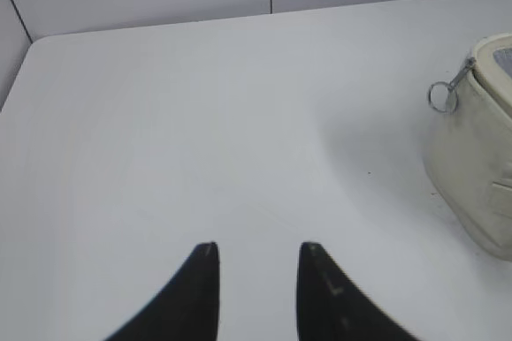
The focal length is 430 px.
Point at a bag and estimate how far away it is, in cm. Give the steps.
Pixel: (485, 162)
Endpoints: (476, 44), (476, 243)
Apparent size = 243 - 44 = 199 px
Real size: about 17.5 cm
Depth = focal length * real size / apparent size = 430 * 17.5 / 199 = 37.8 cm
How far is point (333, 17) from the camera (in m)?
0.679
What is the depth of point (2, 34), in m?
0.606
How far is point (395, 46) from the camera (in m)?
0.616
